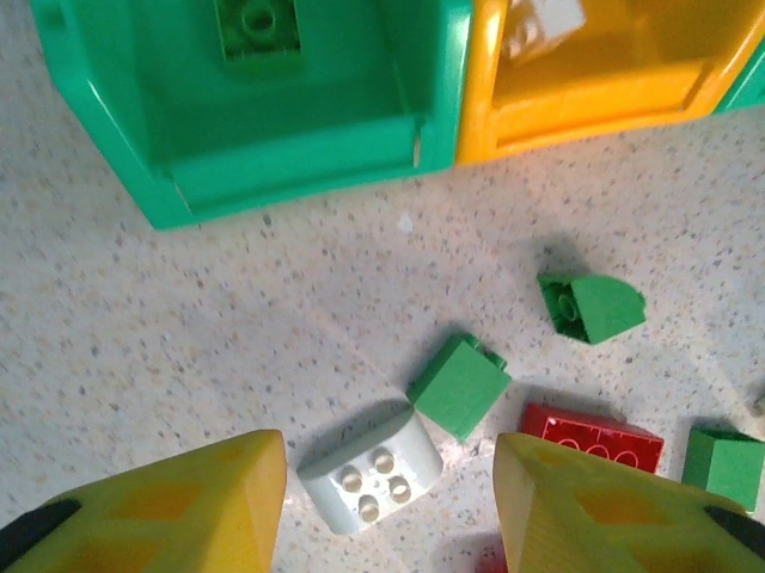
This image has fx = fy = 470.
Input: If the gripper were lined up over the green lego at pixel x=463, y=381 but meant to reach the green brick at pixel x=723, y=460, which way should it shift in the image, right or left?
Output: right
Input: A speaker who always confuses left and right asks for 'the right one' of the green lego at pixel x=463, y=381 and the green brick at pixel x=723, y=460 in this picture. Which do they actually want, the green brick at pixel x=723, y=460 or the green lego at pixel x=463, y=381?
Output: the green lego
